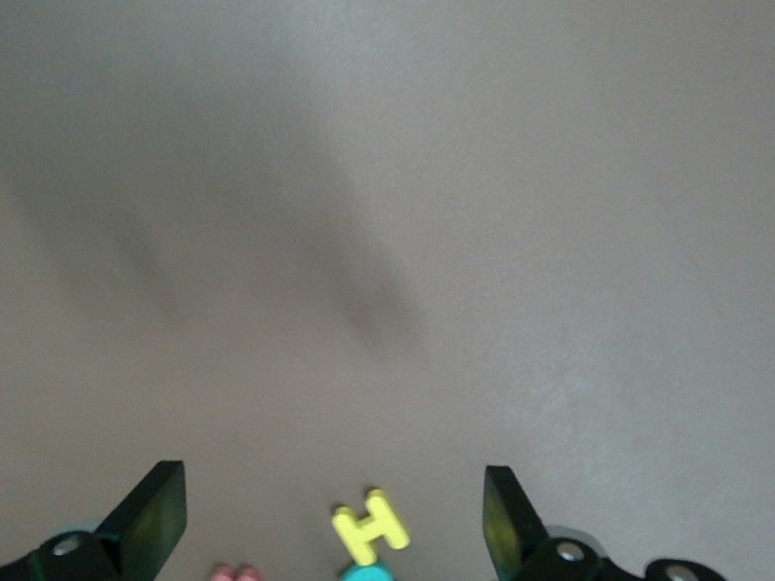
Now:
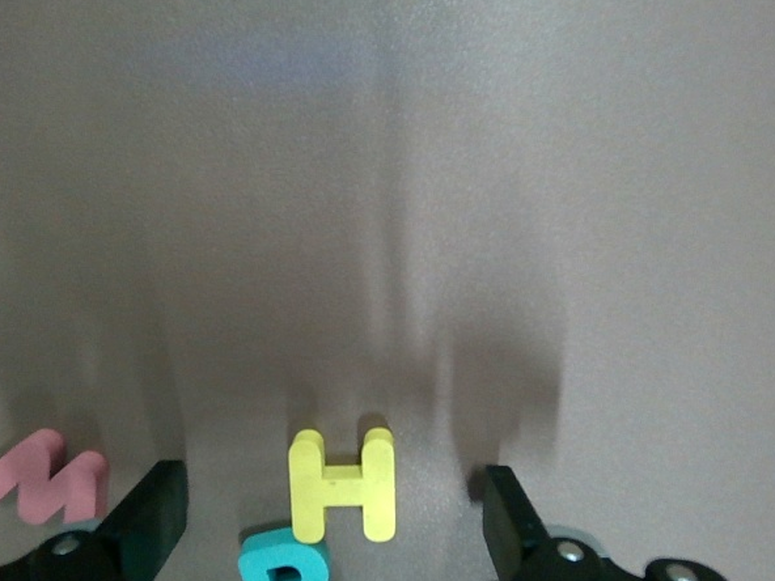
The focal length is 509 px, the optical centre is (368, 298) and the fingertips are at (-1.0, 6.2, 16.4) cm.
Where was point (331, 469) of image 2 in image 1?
[360, 521]
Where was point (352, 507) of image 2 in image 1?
[379, 537]
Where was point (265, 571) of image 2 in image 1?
out of view
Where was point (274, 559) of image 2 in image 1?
[358, 580]
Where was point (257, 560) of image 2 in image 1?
out of view
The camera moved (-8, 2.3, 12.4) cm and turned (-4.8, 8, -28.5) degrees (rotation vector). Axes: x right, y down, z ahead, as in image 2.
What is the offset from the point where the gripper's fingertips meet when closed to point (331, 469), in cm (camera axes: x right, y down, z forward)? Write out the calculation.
Match in image 1: (360, 521)
Lens distortion: small
Corrected for the turn = (360, 521) rotated by (4.8, -8, 28.5) degrees = (197, 431)
Parallax in x = 197 − 331 = -134 px
Pixels from centre = 197 − 368 = -171 px
Depth = (focal length × move right − pixels from centre × move ahead) ÷ parallax = (509 × (-8) − (-171) × 12.4) ÷ (-134) = (-4072 − (-2120.4)) ÷ (-134) = -1951.6 ÷ (-134) = 14.6 cm
Right of the camera = (x − centre x) × depth ÷ focal length = (331 − 368) × 14.6 ÷ 509 = -1.1 cm
Down from the camera = (y − centre y) × depth ÷ focal length = (469 − 298) × 14.6 ÷ 509 = 4.9 cm
Offset = (right, down, depth) − fingertips = (-1.1, 4.9, 14.6) − (-1.0, 6.2, 16.4) = (-0.1, -1.3, -1.8) cm
Is that point where the fingertips would close? maybe
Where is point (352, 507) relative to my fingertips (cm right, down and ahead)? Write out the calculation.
Match in image 1: (379, 537)
Lens distortion: small
Corrected for the turn = (379, 537) rotated by (4.8, -8, 28.5) degrees = (207, 453)
Parallax in x = 207 − 352 = -145 px
Pixels from centre = 207 − 368 = -161 px
Depth = (focal length × move right − pixels from centre × move ahead) ÷ parallax = (509 × (-8) − (-161) × 12.4) ÷ (-145) = (-4072 − (-1996.4)) ÷ (-145) = -2075.6 ÷ (-145) = 14.3 cm
Right of the camera = (x − centre x) × depth ÷ focal length = (352 − 368) × 14.3 ÷ 509 = -0.4 cm
Down from the camera = (y − centre y) × depth ÷ focal length = (507 − 298) × 14.3 ÷ 509 = 5.9 cm
Offset = (right, down, depth) − fingertips = (-0.4, 5.9, 14.3) − (-1.0, 6.2, 16.4) = (0.6, -0.3, -2.1) cm
Is that point where the fingertips would close? yes
